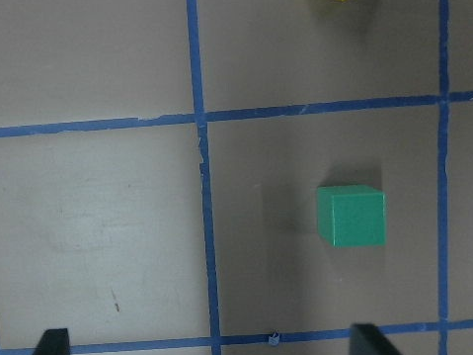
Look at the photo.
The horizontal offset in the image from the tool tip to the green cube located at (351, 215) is 15 cm to the right.
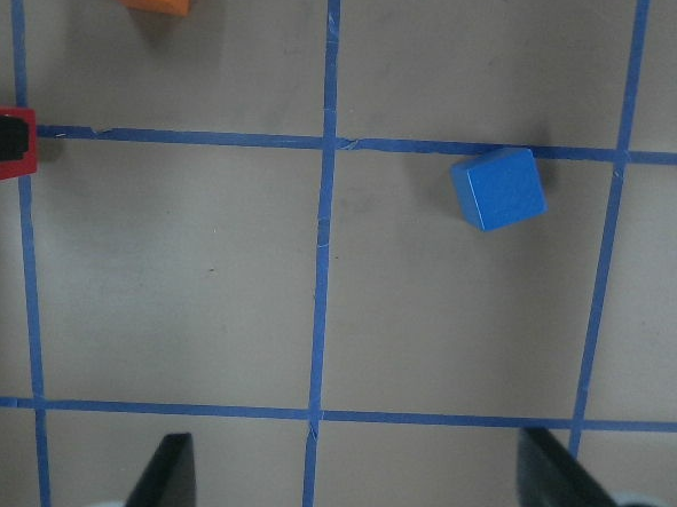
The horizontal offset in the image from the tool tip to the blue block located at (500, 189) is 12 cm to the right.
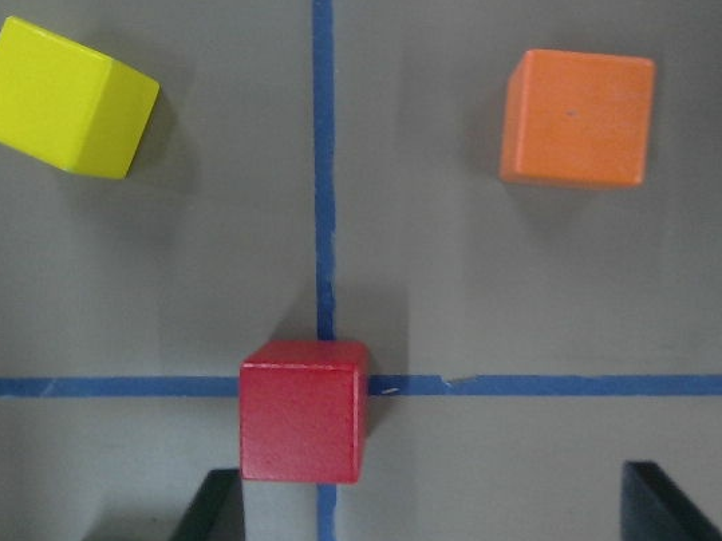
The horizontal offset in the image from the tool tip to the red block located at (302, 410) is 4 cm to the left.
